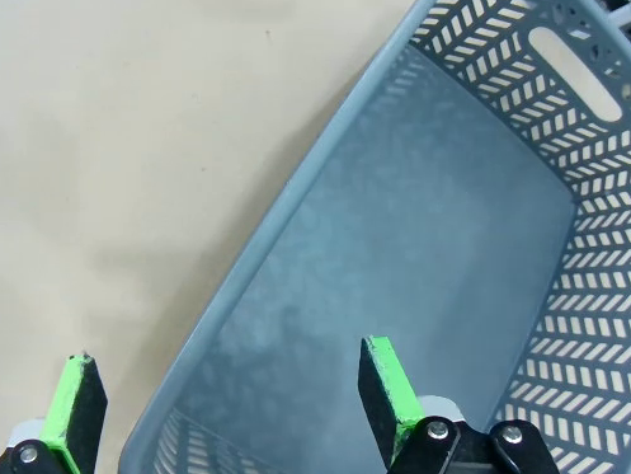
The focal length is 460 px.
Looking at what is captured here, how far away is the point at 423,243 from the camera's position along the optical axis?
0.922 feet

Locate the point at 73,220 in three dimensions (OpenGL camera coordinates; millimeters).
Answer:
(-129, 9, -223)

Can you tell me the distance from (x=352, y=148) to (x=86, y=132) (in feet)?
0.506

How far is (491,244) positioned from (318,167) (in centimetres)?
20.1

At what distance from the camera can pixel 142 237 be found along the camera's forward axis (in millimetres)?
234

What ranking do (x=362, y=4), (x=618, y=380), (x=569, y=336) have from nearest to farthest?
(x=618, y=380) < (x=569, y=336) < (x=362, y=4)

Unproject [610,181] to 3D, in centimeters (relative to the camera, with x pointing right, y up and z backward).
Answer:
(21.7, 4.2, -29.2)

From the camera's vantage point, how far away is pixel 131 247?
231 millimetres

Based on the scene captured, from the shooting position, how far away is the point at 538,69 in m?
0.254

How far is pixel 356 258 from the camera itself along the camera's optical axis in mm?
266

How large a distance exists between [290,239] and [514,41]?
7.17 inches

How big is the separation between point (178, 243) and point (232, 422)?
0.101 m

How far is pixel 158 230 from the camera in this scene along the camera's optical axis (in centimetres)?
23.7

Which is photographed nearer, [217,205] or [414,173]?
[217,205]

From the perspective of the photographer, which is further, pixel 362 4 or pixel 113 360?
pixel 362 4

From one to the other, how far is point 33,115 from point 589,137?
351mm

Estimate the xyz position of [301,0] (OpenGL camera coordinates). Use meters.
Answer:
(-0.010, 0.156, -0.278)

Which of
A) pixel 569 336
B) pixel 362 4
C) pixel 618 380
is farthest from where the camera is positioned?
pixel 362 4

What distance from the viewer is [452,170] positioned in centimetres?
29.5

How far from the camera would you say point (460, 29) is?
0.864 feet

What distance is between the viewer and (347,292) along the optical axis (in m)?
0.261

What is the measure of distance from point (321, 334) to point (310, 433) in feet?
0.188

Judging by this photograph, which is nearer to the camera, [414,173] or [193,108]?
[193,108]
